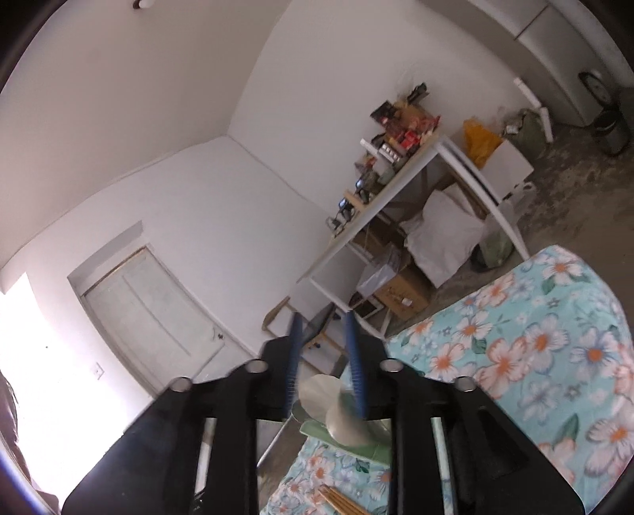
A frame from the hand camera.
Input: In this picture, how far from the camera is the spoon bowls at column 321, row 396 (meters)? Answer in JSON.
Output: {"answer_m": 0.25}
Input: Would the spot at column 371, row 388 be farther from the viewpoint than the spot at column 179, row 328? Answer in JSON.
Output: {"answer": false}
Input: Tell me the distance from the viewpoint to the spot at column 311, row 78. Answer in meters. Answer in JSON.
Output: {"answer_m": 1.87}
